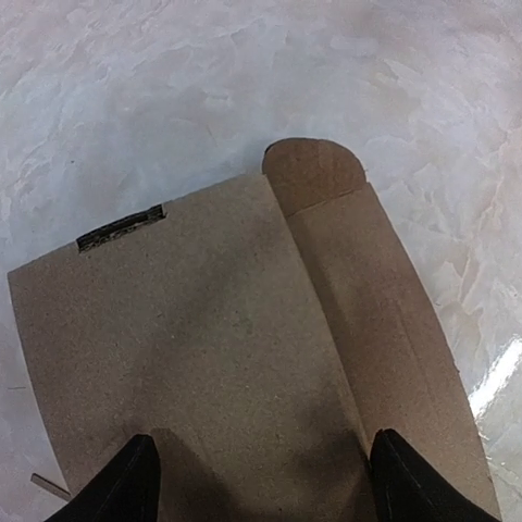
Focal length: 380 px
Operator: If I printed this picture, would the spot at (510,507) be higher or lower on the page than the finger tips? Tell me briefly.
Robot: The spot at (510,507) is lower in the picture.
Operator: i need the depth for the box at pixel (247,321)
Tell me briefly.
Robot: 103 mm.
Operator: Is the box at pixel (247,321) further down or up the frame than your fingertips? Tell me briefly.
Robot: In the frame, the box at pixel (247,321) appears further up.
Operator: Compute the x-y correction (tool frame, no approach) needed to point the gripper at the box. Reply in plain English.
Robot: 4 mm to the left and 27 mm up in the gripper's own frame.
